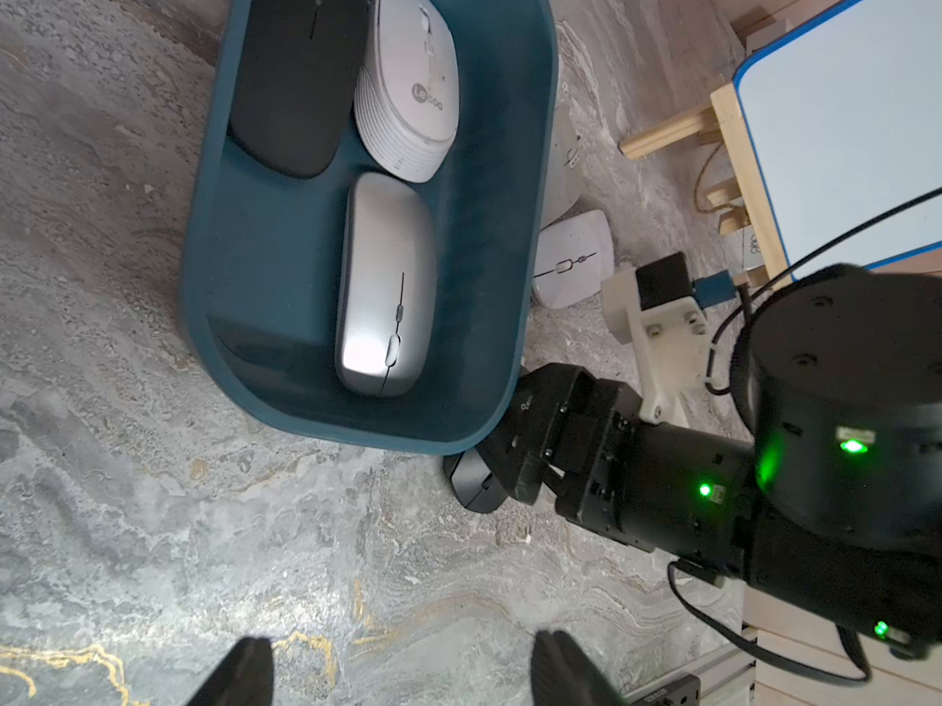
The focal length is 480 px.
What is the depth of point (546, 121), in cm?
24.9
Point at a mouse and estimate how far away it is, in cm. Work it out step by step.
Location: (388, 280)
Opposite edges: (379, 395), (397, 180)
Span in pixels = √((397 - 379)² + (395 - 180)²) = 216 px
Real span ≈ 10.7 cm
Depth = focal length × real span / span in pixels = 480 × 10.7 / 216 = 23.8 cm
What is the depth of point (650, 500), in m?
0.217
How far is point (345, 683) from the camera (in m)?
0.260
